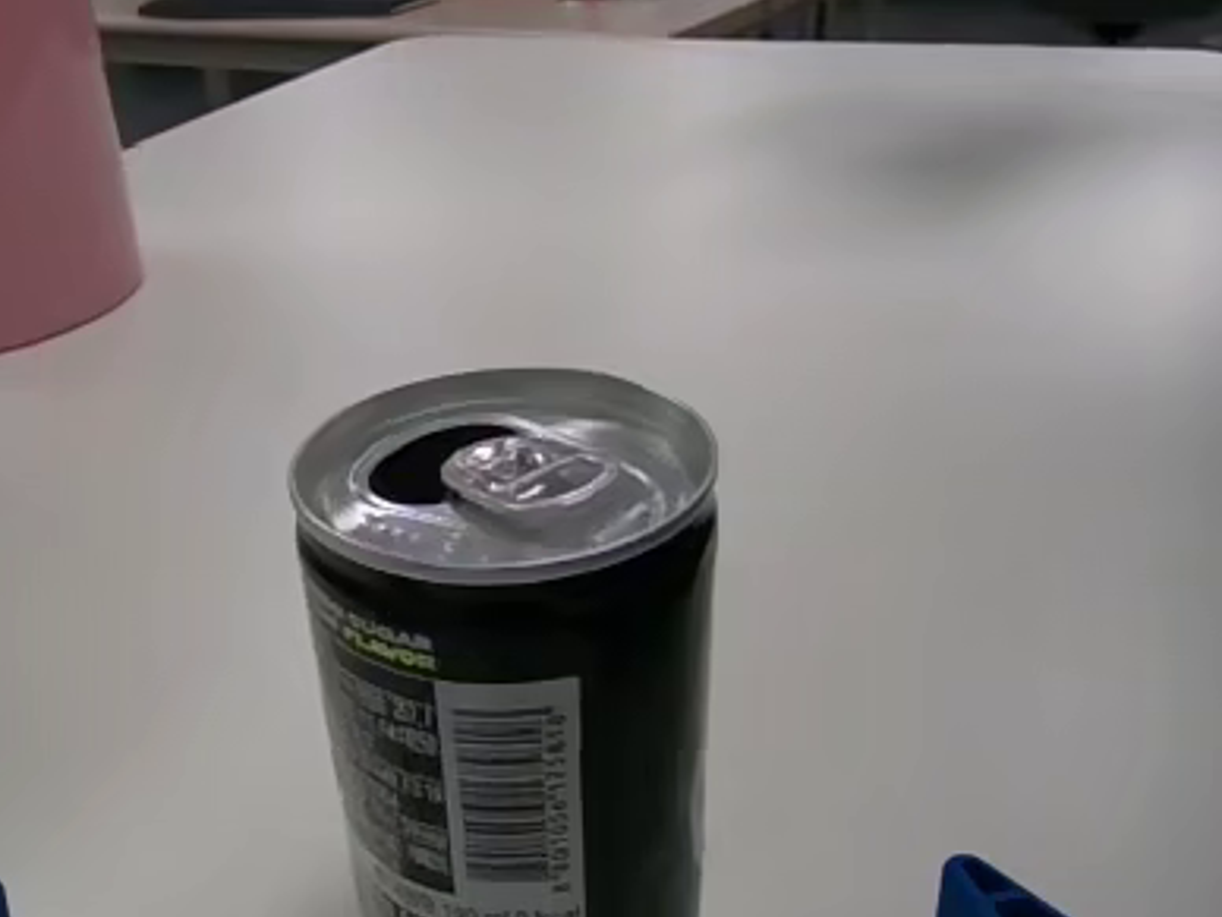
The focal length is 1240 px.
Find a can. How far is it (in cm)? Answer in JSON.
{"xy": [514, 634], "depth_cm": 13.6}
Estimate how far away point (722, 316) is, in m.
0.455
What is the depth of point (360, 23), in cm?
164.2
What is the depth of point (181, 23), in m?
1.785
